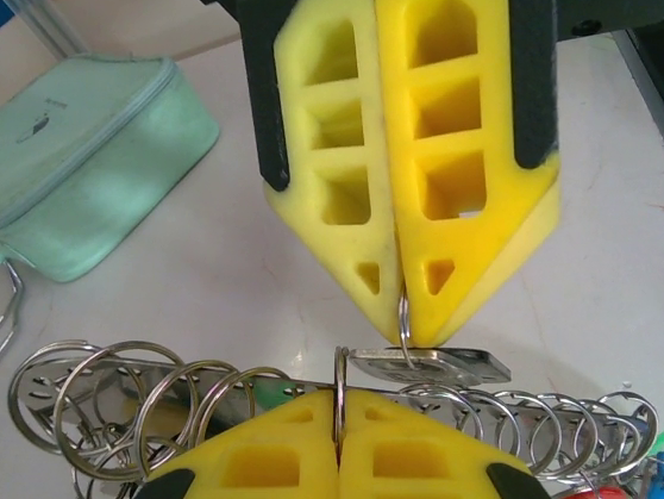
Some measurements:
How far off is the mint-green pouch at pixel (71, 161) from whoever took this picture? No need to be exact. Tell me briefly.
Its depth is about 38cm.
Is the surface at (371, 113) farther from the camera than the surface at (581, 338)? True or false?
false
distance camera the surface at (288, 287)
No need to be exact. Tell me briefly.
It's 32cm away.
